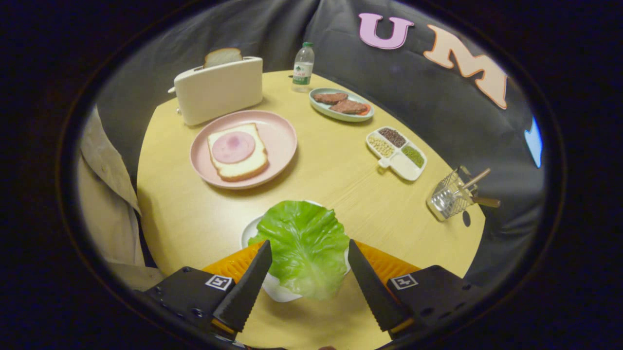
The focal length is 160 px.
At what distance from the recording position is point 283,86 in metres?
0.497

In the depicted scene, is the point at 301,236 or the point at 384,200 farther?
the point at 384,200

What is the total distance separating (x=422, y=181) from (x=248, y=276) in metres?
0.401

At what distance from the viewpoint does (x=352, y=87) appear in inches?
25.54

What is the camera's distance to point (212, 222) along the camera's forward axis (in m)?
0.199

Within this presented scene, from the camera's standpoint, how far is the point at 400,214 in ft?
0.886

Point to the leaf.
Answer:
(305, 245)

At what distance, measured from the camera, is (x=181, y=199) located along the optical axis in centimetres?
20.4

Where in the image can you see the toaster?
[219,90]

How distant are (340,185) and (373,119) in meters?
0.313

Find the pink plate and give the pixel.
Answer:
(280,133)

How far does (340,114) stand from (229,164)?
0.289 m

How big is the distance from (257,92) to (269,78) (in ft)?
1.049

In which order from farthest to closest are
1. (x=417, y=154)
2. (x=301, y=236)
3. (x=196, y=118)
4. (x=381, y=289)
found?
(x=417, y=154) → (x=196, y=118) → (x=301, y=236) → (x=381, y=289)

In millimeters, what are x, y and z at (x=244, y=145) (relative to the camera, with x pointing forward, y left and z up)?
(259, 128, 74)

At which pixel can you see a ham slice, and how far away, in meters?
(233, 147), 0.253 meters

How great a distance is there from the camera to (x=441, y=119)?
0.407m

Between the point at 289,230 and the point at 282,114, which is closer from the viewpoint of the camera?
the point at 289,230

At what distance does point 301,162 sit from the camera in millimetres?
299

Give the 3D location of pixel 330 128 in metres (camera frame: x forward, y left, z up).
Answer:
(0.376, -0.037, 0.150)

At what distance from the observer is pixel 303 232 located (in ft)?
0.551
